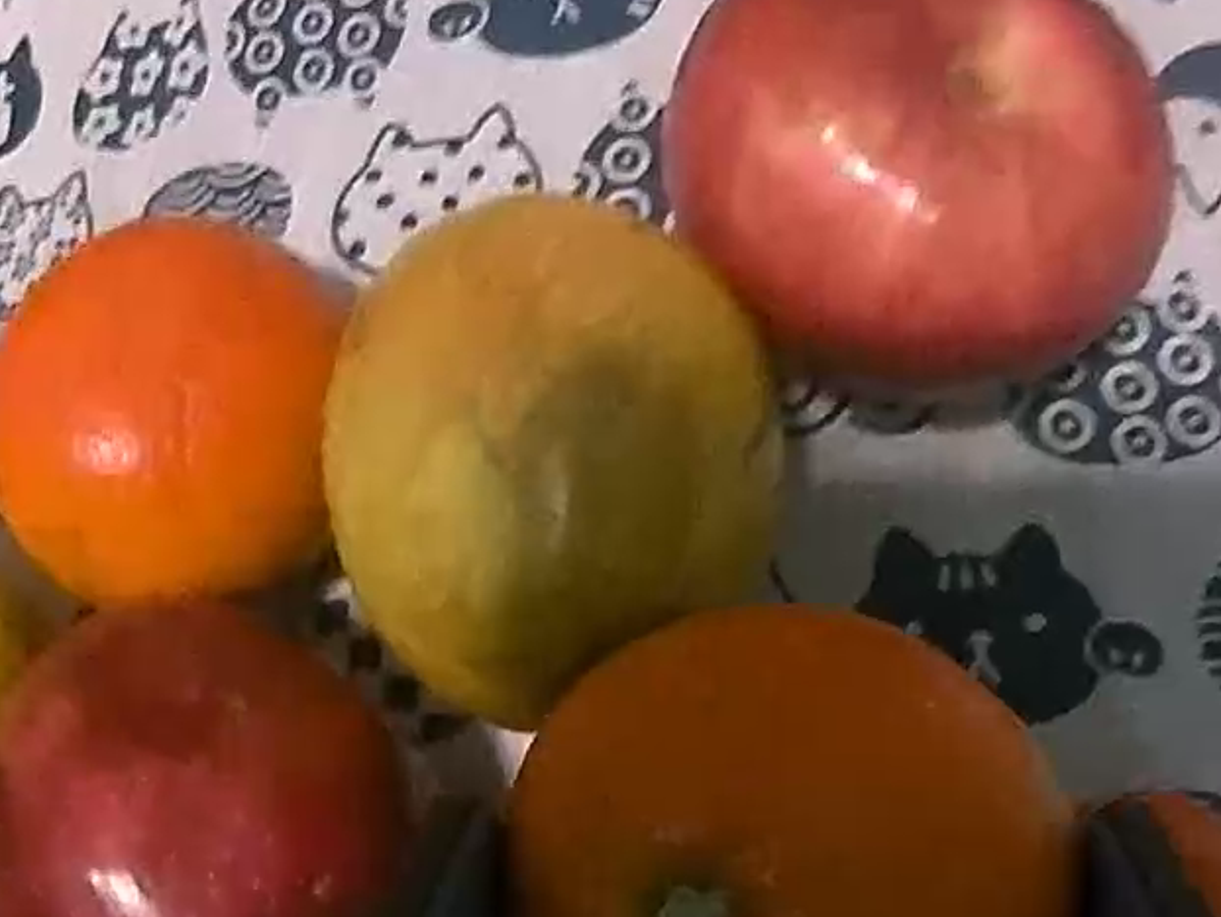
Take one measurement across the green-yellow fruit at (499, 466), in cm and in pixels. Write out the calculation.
True size ≈ 6.2 cm
Endpoints: (338, 561), (751, 319)
Size in pixels = √((751 − 338)² + (561 − 319)²) = 479 px
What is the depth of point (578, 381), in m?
0.138
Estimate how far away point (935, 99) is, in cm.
14.7
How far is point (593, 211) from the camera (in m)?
0.153
